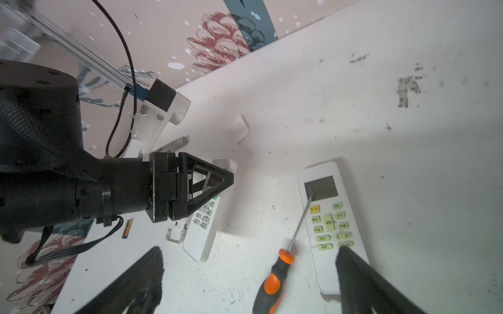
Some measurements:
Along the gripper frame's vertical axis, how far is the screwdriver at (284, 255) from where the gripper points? down by 10.5cm
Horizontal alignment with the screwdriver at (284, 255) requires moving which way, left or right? right
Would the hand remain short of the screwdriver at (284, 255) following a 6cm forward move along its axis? yes
